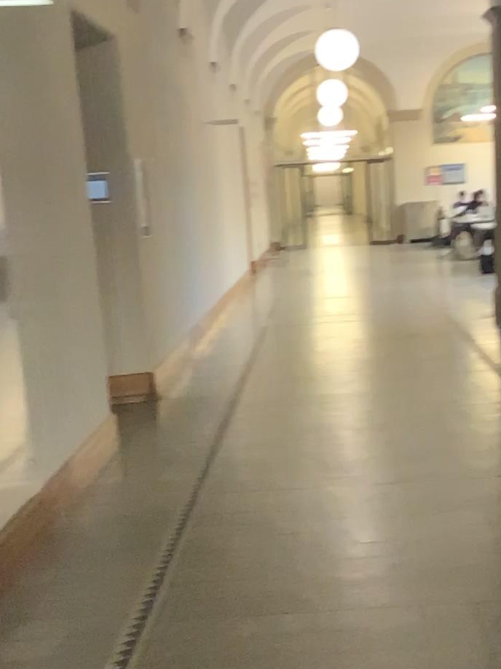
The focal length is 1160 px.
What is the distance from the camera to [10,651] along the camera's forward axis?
402 cm

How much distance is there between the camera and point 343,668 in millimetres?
3688

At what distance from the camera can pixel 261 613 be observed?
4217mm

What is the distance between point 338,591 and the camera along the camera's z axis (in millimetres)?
4372
